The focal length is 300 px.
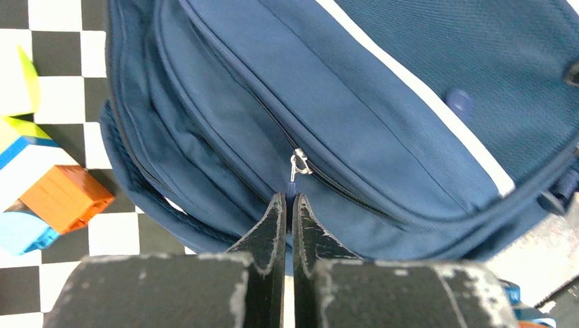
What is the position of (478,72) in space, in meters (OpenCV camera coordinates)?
(0.102, -0.051, 0.162)

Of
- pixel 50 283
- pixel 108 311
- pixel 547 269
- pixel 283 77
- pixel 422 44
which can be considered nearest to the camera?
pixel 108 311

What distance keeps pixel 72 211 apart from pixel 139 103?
10.1cm

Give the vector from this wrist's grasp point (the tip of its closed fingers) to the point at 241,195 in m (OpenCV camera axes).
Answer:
(-0.028, -0.002, 0.017)

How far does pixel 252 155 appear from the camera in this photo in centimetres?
15.3

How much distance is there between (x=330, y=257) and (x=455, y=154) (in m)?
0.097

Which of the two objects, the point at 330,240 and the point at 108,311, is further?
the point at 330,240

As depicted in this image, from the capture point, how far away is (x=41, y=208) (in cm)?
20.1

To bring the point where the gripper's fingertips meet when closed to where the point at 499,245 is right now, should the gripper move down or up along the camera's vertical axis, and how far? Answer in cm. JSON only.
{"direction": "down", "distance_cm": 4.6}

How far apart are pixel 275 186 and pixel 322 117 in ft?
0.145

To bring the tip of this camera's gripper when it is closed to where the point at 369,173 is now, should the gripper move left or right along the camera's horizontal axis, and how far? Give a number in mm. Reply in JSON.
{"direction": "right", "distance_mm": 36}

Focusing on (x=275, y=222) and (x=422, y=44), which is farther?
(x=422, y=44)

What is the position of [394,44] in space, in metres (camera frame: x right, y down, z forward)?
(0.055, -0.067, 0.162)

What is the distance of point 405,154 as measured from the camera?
140 mm

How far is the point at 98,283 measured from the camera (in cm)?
3.2

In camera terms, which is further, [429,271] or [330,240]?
[330,240]

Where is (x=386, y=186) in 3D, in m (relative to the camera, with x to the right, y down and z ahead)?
(0.042, 0.010, 0.135)

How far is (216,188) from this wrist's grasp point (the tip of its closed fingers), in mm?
48

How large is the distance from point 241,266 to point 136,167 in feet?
0.515

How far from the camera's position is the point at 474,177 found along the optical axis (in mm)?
139

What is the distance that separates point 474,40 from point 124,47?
0.196 metres

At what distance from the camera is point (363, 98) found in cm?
14.2

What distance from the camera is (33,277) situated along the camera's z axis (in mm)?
229

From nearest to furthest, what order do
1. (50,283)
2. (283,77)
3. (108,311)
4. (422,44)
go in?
(108,311), (283,77), (422,44), (50,283)

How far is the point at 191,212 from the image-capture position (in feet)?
0.554

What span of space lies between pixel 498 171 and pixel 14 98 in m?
0.316

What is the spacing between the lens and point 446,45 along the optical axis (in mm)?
164
